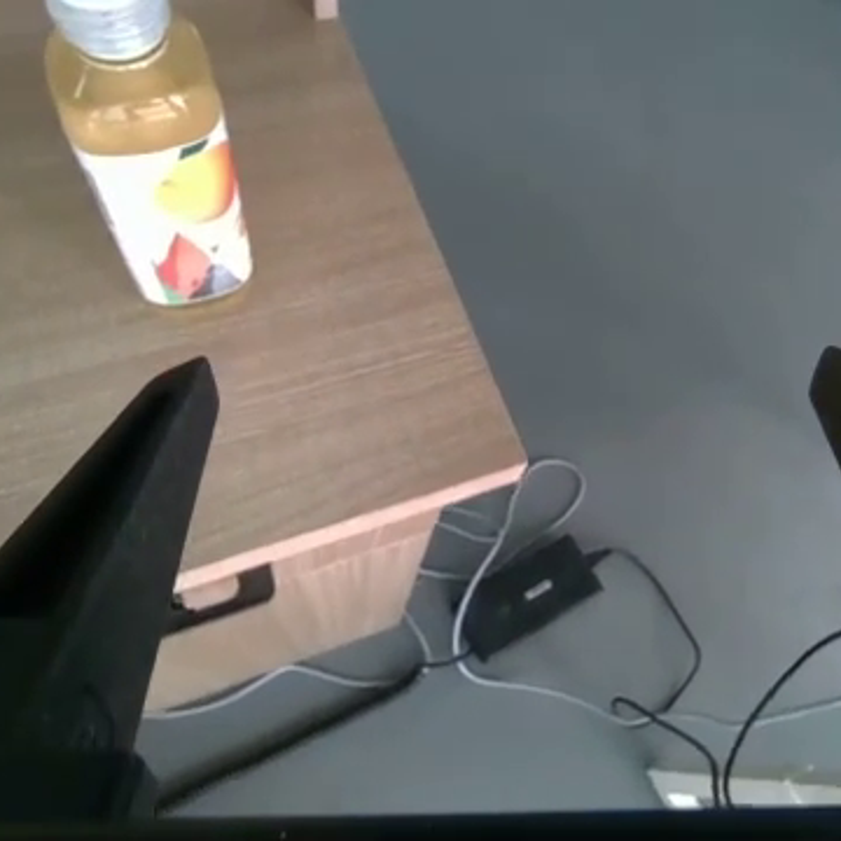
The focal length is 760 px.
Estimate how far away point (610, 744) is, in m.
1.060
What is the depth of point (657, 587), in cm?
115.5
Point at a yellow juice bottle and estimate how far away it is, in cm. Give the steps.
Pixel: (155, 176)
Opposite edges: (80, 165), (225, 120)
Apparent size = sqrt((225 - 80)^2 + (165 - 120)^2) = 152 px
Actual size ≈ 5.9 cm
Depth = focal length * actual size / apparent size = 760 * 5.9 / 152 = 29.5 cm
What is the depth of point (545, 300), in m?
1.341
